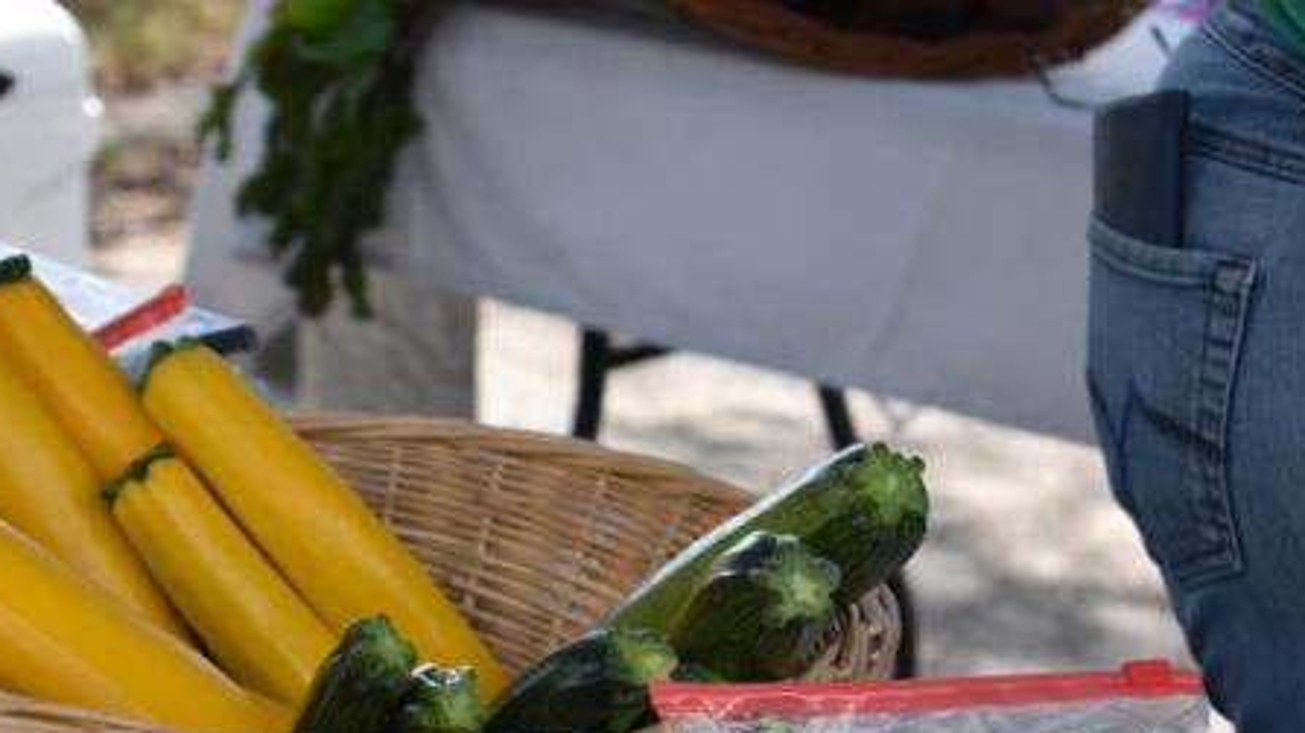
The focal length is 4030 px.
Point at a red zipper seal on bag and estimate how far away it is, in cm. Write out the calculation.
Pixel: (921, 690)
Opposite edges: (658, 702), (1195, 678)
Size in pixels = √((1195 - 658)² + (702 - 678)²) = 538 px
Actual size ≈ 17.3 cm
Distance = focal length × actual size / size in pixels = 4030 × 17.3 / 538 = 129.6 cm
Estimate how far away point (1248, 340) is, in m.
1.596
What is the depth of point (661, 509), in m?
1.639
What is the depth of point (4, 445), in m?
1.517
